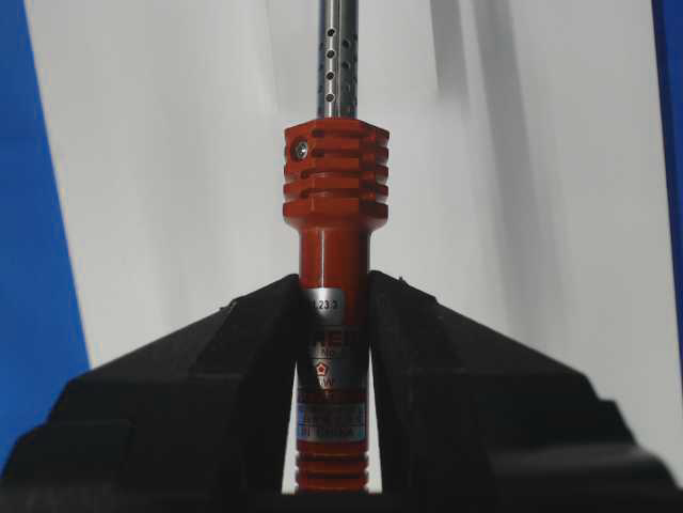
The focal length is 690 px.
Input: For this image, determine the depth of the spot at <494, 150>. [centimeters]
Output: About 25 cm from the camera.
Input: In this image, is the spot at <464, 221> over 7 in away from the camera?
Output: Yes
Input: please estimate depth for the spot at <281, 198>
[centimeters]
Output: Roughly 26 cm from the viewpoint.
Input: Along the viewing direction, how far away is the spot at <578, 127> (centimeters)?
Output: The spot at <578, 127> sits about 25 cm away.
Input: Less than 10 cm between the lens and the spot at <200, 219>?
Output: No
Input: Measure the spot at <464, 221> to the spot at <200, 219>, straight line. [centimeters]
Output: approx 10 cm
